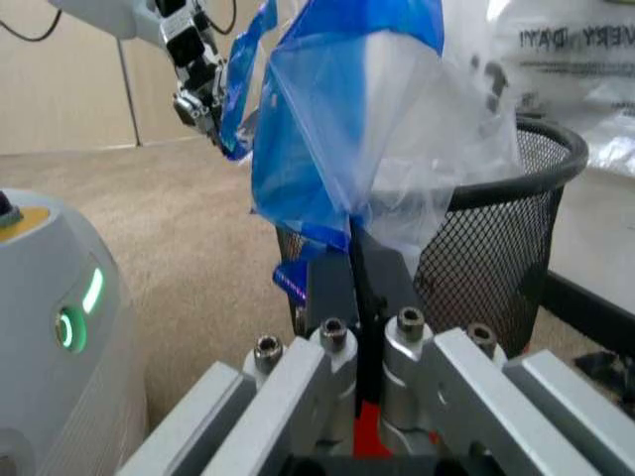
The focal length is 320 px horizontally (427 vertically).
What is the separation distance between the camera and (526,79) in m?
0.443

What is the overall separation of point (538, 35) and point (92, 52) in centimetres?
223.3

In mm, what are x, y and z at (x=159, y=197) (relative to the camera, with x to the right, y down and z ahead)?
(-576, -120, 1190)

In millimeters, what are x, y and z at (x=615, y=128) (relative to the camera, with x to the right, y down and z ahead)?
(364, -102, 387)

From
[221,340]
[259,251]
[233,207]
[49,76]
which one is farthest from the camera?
[49,76]

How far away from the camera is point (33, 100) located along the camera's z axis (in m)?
1.826

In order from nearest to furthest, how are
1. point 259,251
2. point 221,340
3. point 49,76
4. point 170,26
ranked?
point 170,26 → point 221,340 → point 259,251 → point 49,76

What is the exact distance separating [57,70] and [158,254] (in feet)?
5.472

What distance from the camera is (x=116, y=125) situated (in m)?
2.019

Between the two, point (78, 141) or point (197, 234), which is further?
point (78, 141)

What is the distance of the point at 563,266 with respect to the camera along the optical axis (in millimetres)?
500

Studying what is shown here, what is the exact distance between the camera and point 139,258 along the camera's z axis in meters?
0.808

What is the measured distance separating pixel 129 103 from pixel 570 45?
222.2cm

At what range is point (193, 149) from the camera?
1.834m

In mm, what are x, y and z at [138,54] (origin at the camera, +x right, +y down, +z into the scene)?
(-1059, -842, 1917)

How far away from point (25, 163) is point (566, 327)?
2.575 meters

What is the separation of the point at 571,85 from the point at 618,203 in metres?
0.132

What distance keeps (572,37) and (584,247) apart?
0.726ft

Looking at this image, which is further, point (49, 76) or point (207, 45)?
point (49, 76)

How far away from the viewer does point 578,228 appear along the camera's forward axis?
1.544ft

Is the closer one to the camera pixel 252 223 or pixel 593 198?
pixel 593 198

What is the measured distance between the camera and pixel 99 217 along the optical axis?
106.6 cm

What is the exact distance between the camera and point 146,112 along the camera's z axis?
2.038 m
